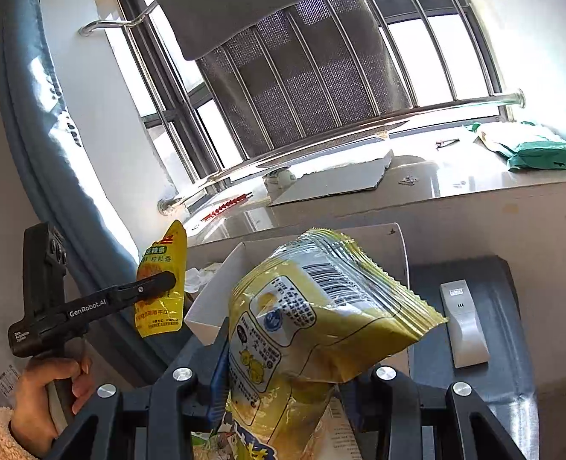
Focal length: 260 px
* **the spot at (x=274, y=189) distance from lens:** 75.7 centimetres
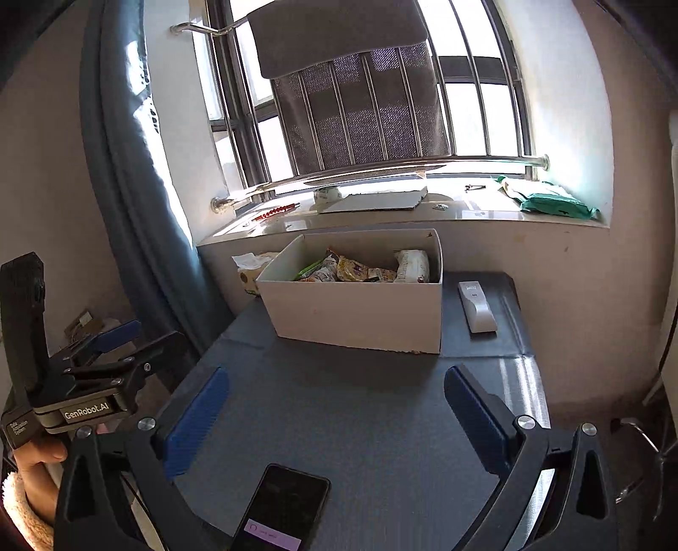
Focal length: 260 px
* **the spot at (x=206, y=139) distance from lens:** 79.4 centimetres
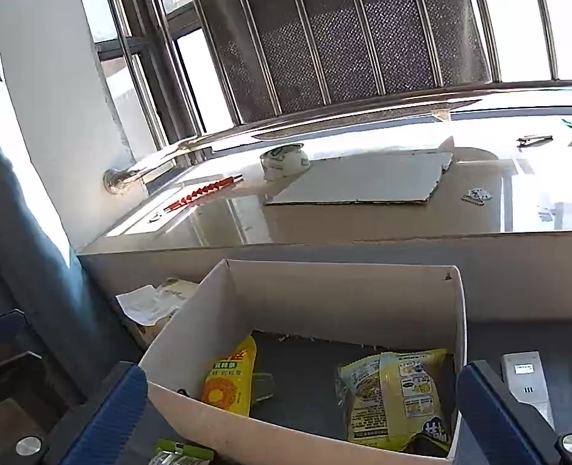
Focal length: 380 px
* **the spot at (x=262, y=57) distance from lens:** 82.4 centimetres
